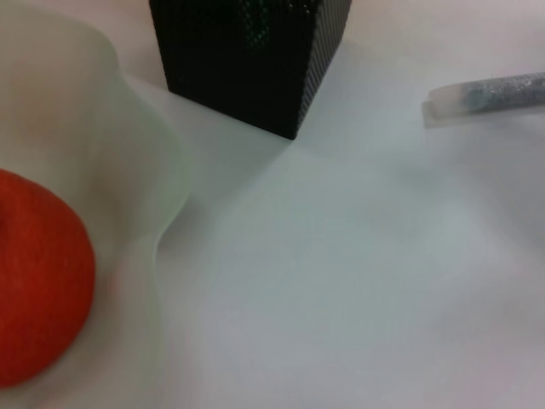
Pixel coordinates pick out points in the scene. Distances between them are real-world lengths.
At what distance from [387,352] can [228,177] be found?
0.347 feet

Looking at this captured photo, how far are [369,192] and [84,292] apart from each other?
13.4 centimetres

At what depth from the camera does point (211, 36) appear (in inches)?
8.44

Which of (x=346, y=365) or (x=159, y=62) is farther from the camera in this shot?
(x=159, y=62)

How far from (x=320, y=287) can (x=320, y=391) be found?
0.043 meters

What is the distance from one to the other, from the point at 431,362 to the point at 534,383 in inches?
1.67

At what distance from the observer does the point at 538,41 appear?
11.37 inches

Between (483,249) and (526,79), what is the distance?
94mm

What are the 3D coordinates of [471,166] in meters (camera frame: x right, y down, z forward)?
(0.100, -0.020, 0.255)

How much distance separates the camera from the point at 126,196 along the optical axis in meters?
0.220

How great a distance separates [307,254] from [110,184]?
0.092 m

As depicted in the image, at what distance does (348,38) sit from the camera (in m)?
0.285

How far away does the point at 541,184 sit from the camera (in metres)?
0.252

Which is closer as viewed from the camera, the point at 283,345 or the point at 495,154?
the point at 283,345

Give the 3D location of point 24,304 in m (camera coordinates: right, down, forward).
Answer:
(-0.080, 0.032, 0.174)

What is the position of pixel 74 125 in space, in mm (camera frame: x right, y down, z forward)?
(-85, -36, 232)

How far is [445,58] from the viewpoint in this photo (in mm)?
281

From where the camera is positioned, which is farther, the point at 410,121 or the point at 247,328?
the point at 410,121

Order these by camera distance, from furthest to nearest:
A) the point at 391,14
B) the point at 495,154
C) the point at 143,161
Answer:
the point at 391,14
the point at 495,154
the point at 143,161

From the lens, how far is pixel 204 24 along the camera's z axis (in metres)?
0.210

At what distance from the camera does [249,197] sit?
24.4 centimetres

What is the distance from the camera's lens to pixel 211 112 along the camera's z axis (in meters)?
0.262

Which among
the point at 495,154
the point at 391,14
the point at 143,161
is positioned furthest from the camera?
the point at 391,14
